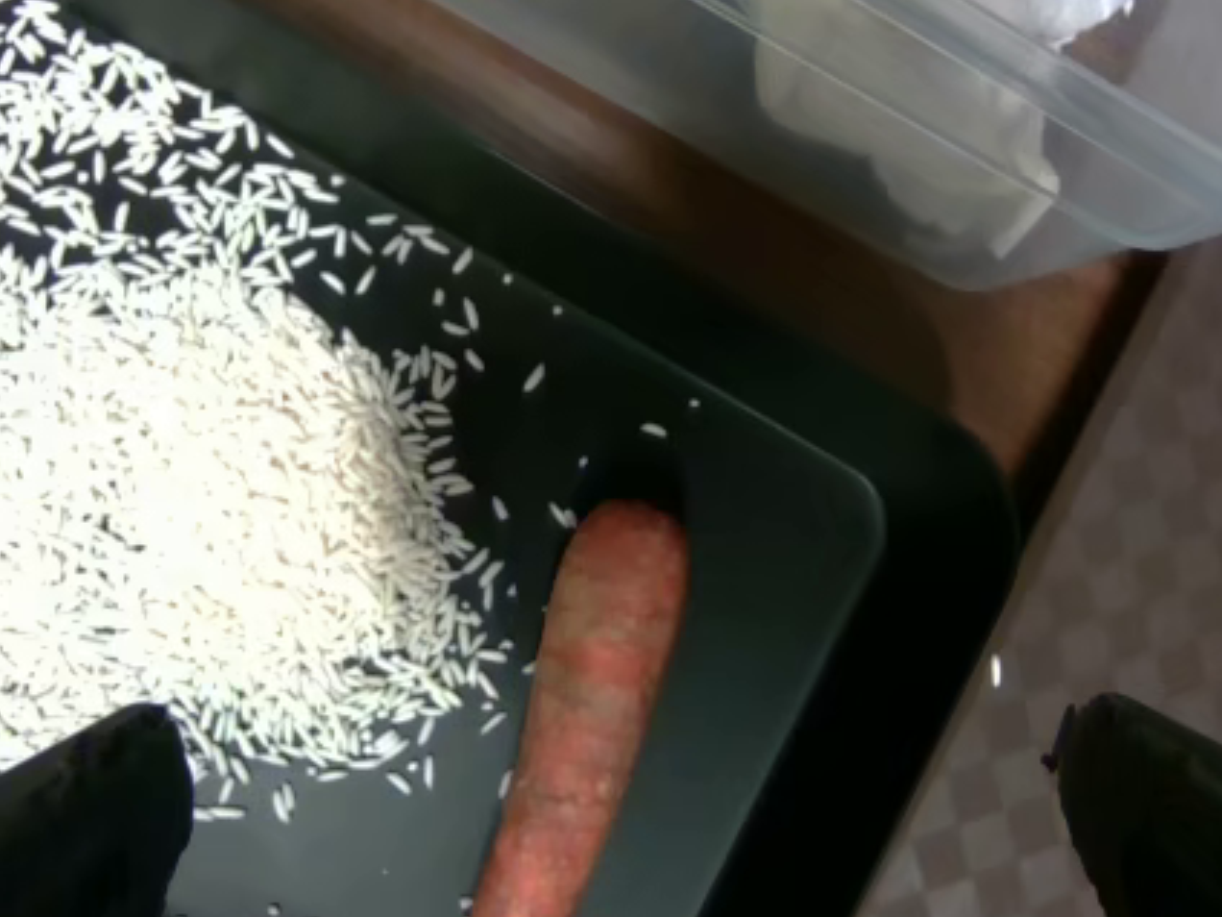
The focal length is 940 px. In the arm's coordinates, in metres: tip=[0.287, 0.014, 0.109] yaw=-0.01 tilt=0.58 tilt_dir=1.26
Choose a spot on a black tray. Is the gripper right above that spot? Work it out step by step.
Black tray: pixel (851, 532)
Going straight down, the gripper lands at: (513, 617)
Error right in the picture ≈ 0.080 m
Error up in the picture ≈ 0.019 m
Picture right, in the arm's axes = (cos(yaw), sin(yaw)) = (cos(-0.01), sin(-0.01)) = (1.000, -0.010)
Picture up, in the arm's axes = (-sin(yaw), cos(yaw)) = (0.010, 1.000)
Move = error right * picture right + error up * picture up = 0.080 * (1.000, -0.010) + 0.019 * (0.010, 1.000) = (0.080, 0.018) m
New position = tip + move = (0.287, 0.014) + (0.080, 0.018) = (0.367, 0.032) m
Length of the move = sqrt(0.080^2 + 0.018^2) = 0.082 m
Lined up (within 0.02 m)? 0.082 >= 0.02, so no
